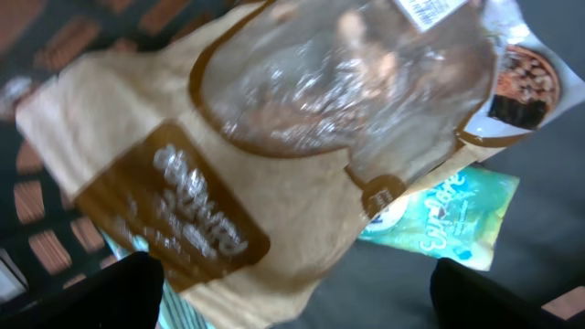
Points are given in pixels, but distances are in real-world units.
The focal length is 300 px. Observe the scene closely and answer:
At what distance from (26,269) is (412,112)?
0.195m

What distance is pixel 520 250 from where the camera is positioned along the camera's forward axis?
0.561 feet

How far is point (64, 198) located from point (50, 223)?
16 millimetres

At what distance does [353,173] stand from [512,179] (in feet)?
0.265

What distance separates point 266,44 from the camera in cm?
13.0

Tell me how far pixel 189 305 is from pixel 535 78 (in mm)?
221

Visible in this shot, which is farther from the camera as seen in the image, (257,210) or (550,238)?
(550,238)

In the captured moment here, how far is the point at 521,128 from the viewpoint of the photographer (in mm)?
152

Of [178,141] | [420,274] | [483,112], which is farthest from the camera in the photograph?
[420,274]

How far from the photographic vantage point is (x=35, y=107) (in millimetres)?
125

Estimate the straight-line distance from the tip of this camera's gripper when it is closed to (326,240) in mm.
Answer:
42

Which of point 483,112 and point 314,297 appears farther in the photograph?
point 314,297

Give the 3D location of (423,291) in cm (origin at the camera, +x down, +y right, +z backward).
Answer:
(7.7, 8.0, -18.1)

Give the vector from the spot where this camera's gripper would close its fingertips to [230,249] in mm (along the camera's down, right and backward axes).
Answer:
(2, -26, -33)

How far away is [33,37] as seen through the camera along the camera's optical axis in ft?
0.352

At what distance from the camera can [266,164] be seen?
0.124m

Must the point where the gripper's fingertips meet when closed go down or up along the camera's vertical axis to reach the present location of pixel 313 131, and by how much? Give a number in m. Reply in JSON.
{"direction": "up", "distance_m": 0.049}

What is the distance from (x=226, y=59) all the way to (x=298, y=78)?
3.2 centimetres

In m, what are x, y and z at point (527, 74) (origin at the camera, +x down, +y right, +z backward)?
(-0.047, 0.120, -0.151)

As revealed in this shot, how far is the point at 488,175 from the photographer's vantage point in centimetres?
14.6

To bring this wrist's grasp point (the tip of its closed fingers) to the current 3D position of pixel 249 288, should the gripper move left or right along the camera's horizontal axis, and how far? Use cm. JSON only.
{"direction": "left", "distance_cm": 1.9}

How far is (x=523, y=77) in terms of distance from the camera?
0.494 feet

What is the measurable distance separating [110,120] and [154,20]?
4.8cm

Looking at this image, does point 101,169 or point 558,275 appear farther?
point 558,275

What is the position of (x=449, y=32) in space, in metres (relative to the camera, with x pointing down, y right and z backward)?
(-0.064, 0.074, -0.141)

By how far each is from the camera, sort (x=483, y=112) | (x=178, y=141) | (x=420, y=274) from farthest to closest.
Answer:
(x=420, y=274) > (x=483, y=112) > (x=178, y=141)

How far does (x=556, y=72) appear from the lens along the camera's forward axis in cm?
15.4
